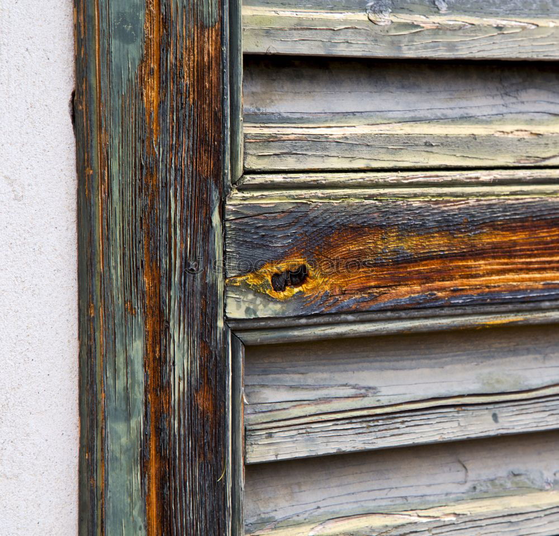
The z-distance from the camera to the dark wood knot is 363 mm.
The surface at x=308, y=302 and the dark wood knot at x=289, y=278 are 14 mm apart.
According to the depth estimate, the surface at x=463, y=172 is 382 mm from the camera.
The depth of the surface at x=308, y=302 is 364 mm.
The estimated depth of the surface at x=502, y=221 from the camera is 380 mm.
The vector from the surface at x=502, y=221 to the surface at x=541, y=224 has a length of 21 mm.
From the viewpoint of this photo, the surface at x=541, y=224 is 385 mm away.
